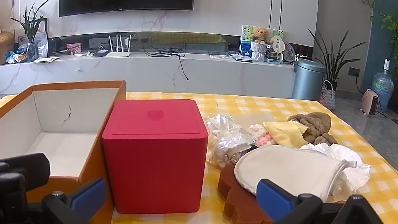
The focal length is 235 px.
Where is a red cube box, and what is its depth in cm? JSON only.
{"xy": [154, 158], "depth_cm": 25.0}
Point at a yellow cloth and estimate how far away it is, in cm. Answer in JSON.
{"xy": [285, 133], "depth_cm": 39.9}
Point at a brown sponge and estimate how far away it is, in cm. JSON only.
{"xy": [244, 210], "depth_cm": 25.6}
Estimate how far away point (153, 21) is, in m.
1.842
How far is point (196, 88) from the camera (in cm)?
184.2
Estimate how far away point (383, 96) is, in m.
1.813
